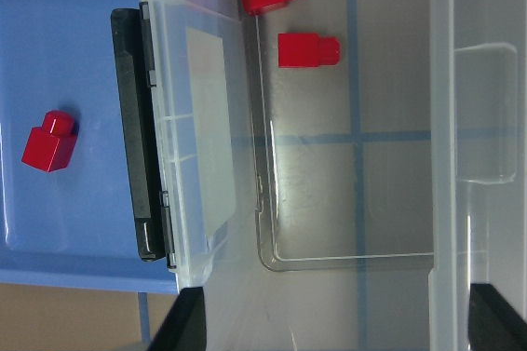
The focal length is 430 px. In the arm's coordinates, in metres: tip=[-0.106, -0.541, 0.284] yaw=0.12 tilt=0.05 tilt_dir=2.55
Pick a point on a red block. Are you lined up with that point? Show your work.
Red block: at (50, 144)
Going straight down, the gripper lands at: (325, 174)
Offset right in the image ≈ -0.269 m
Offset up in the image ≈ 0.039 m
Image right, in the arm's axes = (cos(yaw), sin(yaw)) = (cos(0.12), sin(0.12)) = (0.993, 0.120)
Image up, in the arm's axes = (-sin(yaw), cos(yaw)) = (-0.120, 0.993)
Move = offset right × image right + offset up × image up = -0.269 × (0.993, 0.120) + 0.039 × (-0.120, 0.993) = (-0.272, 0.006) m
New position = tip + move = (-0.106, -0.541) + (-0.272, 0.006) = (-0.378, -0.535) m
Length of the move = √((-0.272)² + 0.006²) = 0.272 m
Lined up (within 0.02 m)? 0.272 ≥ 0.02, so no
